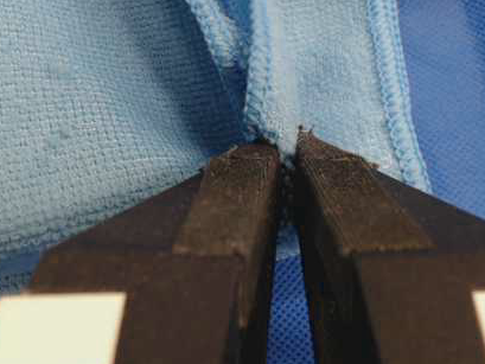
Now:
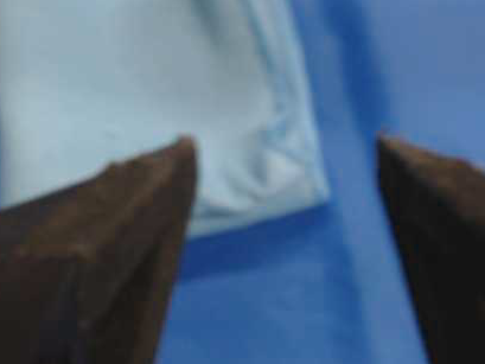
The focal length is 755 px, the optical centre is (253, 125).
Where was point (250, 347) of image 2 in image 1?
out of view
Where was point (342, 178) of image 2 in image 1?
[462, 188]
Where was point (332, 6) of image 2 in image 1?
out of view
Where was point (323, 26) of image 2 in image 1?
out of view
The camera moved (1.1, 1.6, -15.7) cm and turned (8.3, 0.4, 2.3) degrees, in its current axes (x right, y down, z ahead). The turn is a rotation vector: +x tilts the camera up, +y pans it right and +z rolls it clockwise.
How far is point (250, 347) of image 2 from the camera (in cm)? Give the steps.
Same point in image 1: out of view, so can't triangulate
Depth by eye ≈ 30.4 cm
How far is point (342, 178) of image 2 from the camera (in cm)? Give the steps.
Same point in image 1: (462, 188)
Lens distortion: small
Without the rotation = (462, 188) rotated by (-8.3, -0.4, -2.3) degrees = (466, 291)
Shift in x = 466 - 342 = 124 px
Pixels from centre = 466 - 253 = 213 px
Depth = (focal length * move right - pixels from centre * move ahead) / shift = (755 * 1.1 - 213 * (-15.7)) / 124 = (830.5 - (-3344.1)) / 124 = 4174.6 / 124 = 33.7 cm
